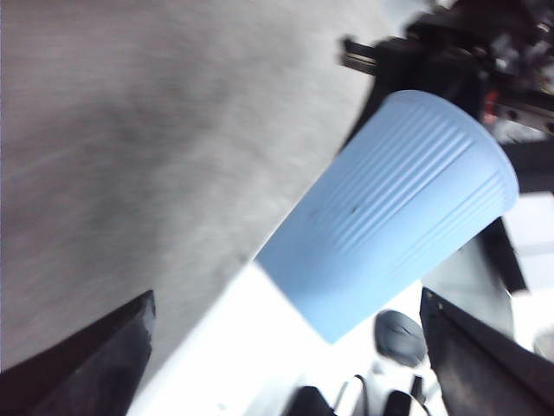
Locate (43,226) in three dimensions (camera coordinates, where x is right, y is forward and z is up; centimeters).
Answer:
(-13.4, 21.7, -1.1)

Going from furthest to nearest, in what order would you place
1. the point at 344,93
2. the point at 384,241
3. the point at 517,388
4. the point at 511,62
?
the point at 344,93 → the point at 511,62 → the point at 384,241 → the point at 517,388

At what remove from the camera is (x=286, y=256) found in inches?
6.64

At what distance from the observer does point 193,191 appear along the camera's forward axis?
305mm

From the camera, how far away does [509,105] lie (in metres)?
0.21

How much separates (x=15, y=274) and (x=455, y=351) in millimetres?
209

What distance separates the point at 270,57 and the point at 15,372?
40.3 centimetres

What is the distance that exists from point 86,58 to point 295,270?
208 mm

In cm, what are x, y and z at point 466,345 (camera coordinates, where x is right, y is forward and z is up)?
(4.3, 9.5, -3.3)

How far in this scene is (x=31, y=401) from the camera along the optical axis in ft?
0.23

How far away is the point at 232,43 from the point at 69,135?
20.0 cm

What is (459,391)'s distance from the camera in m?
0.10

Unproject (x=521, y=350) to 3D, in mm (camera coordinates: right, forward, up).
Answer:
(52, 89, -32)

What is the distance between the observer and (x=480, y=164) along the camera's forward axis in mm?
145

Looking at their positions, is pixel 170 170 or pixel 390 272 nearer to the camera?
pixel 390 272

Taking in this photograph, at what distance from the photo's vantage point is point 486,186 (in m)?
0.15

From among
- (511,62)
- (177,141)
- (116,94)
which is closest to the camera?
(511,62)

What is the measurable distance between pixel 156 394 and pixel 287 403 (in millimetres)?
128

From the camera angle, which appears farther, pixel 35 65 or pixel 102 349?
pixel 35 65

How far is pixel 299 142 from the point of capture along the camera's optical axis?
1.436ft

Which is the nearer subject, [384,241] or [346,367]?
[384,241]

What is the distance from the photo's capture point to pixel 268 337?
333mm

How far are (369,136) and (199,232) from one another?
177 millimetres
